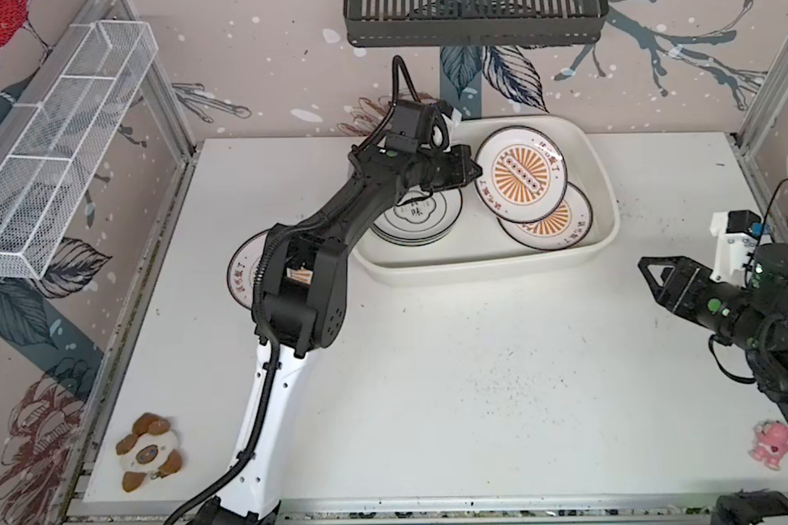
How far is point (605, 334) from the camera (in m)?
0.964
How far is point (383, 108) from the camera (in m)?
1.225
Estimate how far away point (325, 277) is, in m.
0.640
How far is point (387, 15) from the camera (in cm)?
94.7
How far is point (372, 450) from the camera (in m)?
0.844
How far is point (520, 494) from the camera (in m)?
0.813
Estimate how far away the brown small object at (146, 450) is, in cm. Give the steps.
Endpoints: (135, 422), (156, 479)
True size: about 8.7 cm
Size in pixels = sqrt((156 - 135)^2 + (479 - 422)^2) = 61 px
Focal length: about 590 px
Depth = focal length * true size / size in pixels = 590 * 8.7 / 61 = 84.1 cm
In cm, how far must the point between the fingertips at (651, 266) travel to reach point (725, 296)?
13.0
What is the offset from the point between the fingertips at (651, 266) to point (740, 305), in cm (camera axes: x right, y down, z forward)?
5.0, 2.5, -13.4
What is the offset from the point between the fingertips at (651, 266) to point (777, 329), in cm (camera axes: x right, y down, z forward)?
4.8, 3.5, -20.8
